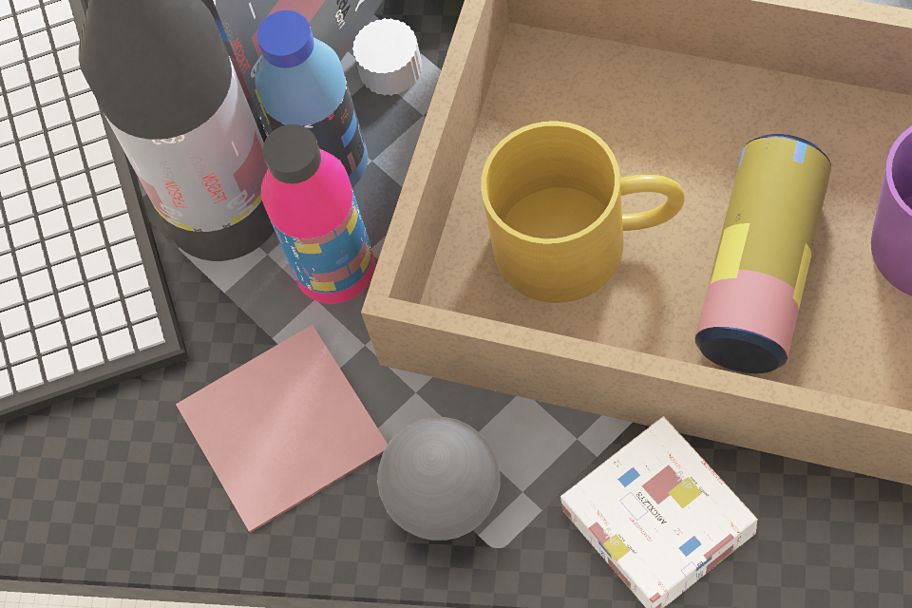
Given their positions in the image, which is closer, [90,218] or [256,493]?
[256,493]

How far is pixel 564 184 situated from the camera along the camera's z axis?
113.1 centimetres

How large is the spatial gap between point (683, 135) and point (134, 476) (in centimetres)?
39.2

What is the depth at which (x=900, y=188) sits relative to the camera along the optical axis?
109.0 centimetres

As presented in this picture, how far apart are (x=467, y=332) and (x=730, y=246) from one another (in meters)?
0.161

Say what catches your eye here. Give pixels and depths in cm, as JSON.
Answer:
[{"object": "bottle", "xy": [308, 89], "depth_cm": 105.8}, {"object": "tile", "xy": [281, 427], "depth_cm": 109.1}]

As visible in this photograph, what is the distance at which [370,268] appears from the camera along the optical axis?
1123 millimetres

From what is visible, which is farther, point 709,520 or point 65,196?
point 65,196

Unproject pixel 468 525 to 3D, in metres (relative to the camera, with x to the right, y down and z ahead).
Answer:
(0.007, 0.121, 1.017)

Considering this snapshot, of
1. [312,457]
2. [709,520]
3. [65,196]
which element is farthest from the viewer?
[65,196]

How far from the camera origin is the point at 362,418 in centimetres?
108.8

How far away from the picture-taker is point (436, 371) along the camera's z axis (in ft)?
3.572

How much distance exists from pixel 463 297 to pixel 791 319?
7.78 inches

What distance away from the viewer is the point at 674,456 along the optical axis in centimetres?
103.3

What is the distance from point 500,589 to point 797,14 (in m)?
0.379

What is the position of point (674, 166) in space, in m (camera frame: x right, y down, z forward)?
(0.133, -0.084, 1.137)

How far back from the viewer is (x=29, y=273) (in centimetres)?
114.2

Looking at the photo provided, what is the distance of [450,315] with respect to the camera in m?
1.031
